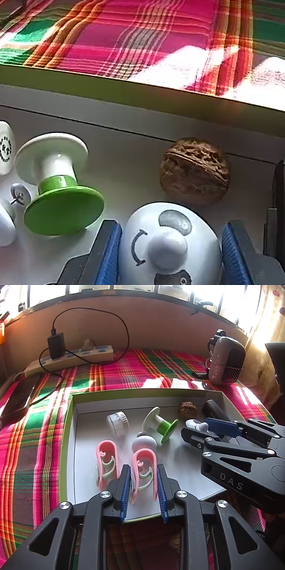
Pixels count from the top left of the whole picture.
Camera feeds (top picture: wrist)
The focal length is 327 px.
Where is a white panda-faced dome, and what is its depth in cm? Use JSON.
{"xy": [168, 261], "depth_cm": 10.2}
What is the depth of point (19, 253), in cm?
12.9
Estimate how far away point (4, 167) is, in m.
0.146
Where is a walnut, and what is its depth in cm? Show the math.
Position in the image: (195, 170)
Edge pixels: (161, 161), (229, 185)
Size in the image = √((229 - 161)² + (185 - 161)²) = 72 px
Physical size ≈ 2.9 cm
Distance = focal length · physical size / size in the image = 327 · 2.9 / 72 = 13.2 cm
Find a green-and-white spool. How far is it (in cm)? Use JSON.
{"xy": [59, 183], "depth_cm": 12.1}
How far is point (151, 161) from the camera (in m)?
0.158
